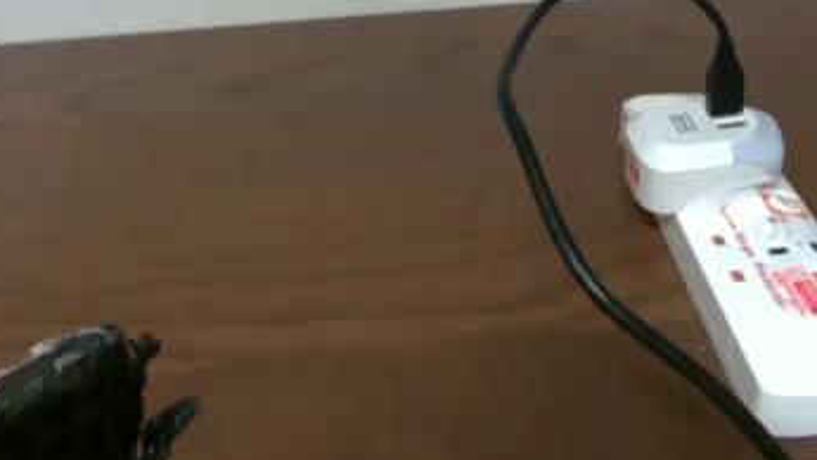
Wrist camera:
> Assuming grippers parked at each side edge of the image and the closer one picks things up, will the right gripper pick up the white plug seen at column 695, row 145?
yes
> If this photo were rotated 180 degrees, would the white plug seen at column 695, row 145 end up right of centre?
no
